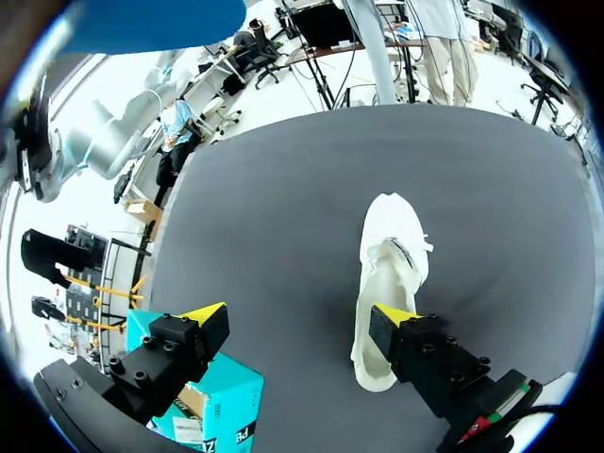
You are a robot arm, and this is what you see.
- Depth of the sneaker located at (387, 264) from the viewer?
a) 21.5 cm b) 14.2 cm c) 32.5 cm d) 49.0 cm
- a) 21.5 cm
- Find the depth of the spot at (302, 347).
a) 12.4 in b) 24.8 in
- a) 12.4 in
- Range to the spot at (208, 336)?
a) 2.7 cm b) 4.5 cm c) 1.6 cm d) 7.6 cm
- d) 7.6 cm
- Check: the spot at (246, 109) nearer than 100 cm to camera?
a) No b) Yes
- a) No
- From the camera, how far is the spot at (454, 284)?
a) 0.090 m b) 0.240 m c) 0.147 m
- b) 0.240 m
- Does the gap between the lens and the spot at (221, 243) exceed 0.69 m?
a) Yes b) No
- b) No
